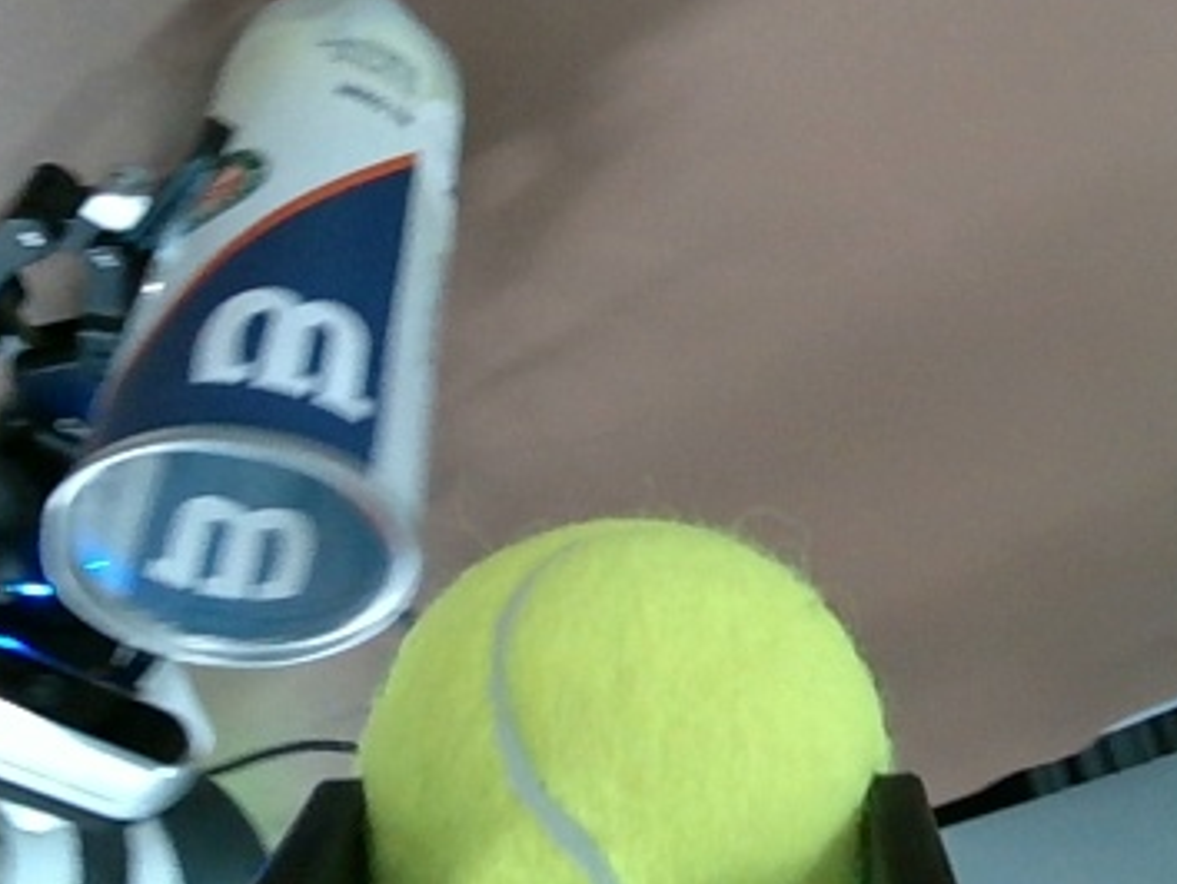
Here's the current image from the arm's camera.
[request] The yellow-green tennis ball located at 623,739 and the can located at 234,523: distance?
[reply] about 0.219 meters
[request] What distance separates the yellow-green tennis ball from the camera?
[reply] about 0.133 meters
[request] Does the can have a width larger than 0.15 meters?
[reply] nope
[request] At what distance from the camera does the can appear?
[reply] about 0.323 meters
